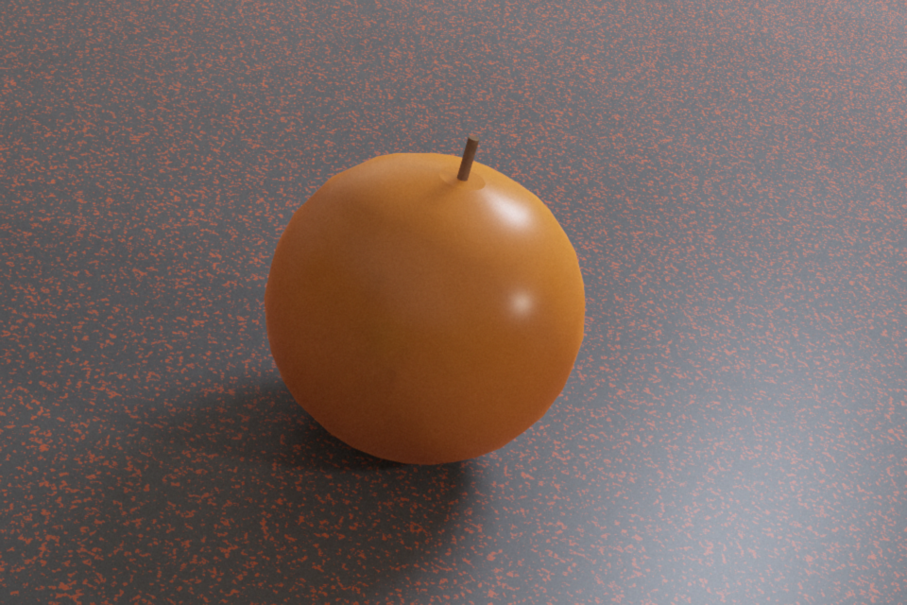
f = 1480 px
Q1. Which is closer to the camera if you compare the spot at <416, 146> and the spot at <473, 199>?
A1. spot at <473, 199>

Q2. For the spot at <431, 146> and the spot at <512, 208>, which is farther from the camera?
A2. spot at <431, 146>

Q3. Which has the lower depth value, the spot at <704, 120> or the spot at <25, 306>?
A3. spot at <25, 306>

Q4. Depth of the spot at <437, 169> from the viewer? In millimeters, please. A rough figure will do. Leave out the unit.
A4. 333

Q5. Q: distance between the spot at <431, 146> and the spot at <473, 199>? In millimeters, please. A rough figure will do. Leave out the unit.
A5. 189

